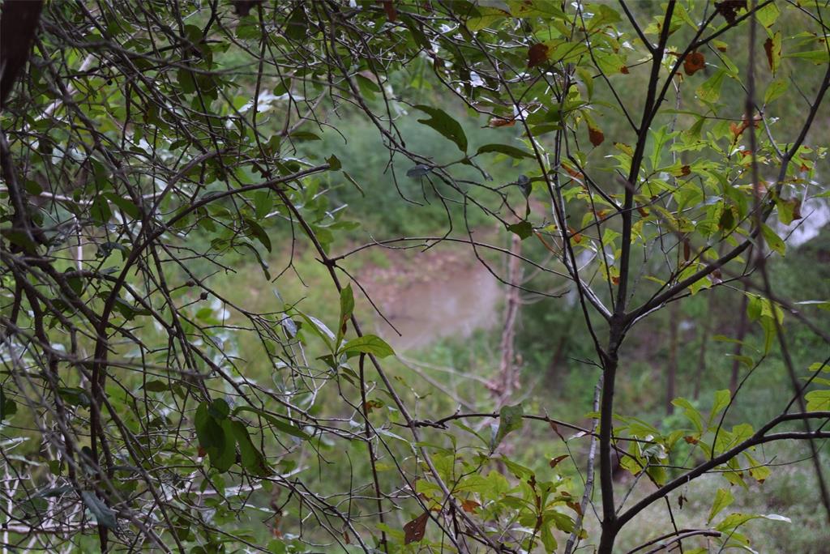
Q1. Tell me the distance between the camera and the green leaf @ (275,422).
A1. Around 45.0 inches

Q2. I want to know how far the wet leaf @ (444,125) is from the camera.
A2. Around 46.3 inches

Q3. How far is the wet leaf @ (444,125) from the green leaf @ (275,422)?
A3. Around 14.1 inches

